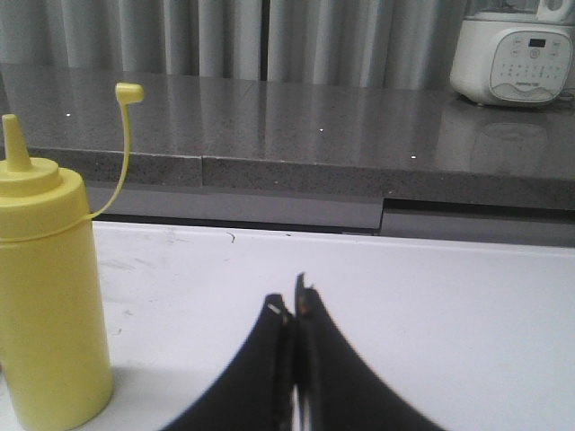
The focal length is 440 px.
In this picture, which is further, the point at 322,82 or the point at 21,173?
the point at 322,82

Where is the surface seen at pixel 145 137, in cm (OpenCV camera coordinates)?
(-18.4, -8.9, 58.7)

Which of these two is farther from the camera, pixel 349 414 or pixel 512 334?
pixel 512 334

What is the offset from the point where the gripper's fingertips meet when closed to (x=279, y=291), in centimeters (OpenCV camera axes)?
(-0.8, 5.7, 33.7)

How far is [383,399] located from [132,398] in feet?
0.998

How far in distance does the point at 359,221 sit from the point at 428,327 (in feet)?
0.623

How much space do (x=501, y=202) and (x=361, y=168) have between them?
0.175 m

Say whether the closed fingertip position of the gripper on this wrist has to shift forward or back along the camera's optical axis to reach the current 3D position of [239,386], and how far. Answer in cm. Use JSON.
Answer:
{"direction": "back", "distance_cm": 4.4}

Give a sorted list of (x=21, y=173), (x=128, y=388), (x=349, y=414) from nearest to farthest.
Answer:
1. (x=349, y=414)
2. (x=21, y=173)
3. (x=128, y=388)

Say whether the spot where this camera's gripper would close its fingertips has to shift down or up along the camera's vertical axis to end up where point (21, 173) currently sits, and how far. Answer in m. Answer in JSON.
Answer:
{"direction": "up", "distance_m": 0.049}

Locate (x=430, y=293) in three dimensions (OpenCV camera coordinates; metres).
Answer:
(0.153, 0.093, 0.467)

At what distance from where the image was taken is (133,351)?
0.365 m

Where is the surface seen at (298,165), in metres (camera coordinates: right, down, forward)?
(0.017, -0.047, 0.528)

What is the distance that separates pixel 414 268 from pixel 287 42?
2.482ft

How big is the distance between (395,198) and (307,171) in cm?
11.3

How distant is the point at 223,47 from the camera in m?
1.105

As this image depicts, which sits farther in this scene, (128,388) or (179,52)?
(179,52)

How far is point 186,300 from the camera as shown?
1.413 ft

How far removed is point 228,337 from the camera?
0.387m

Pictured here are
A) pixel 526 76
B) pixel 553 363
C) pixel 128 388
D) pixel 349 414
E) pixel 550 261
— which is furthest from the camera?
pixel 526 76

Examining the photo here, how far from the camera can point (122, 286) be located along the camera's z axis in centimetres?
44.4

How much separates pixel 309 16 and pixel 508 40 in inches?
18.09

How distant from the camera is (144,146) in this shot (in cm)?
55.0

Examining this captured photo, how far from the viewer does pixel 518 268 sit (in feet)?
1.716

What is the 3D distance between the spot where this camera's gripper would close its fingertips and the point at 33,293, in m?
0.193

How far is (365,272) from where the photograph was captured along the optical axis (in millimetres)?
496

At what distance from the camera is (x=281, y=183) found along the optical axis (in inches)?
21.15
